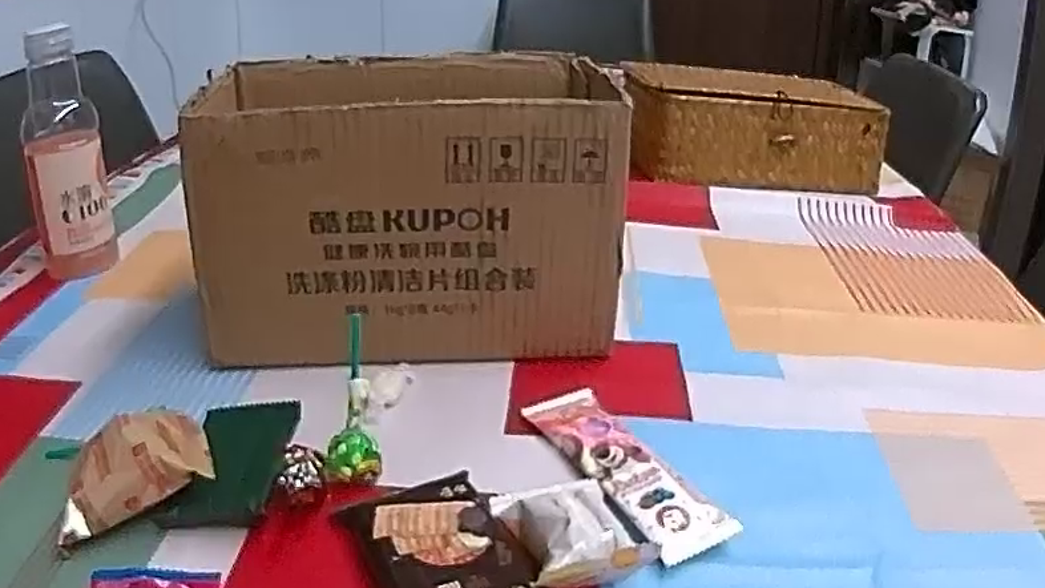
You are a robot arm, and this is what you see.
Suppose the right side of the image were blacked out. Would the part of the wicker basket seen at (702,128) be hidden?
yes

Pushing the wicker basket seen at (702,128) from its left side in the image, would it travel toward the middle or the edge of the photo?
the edge

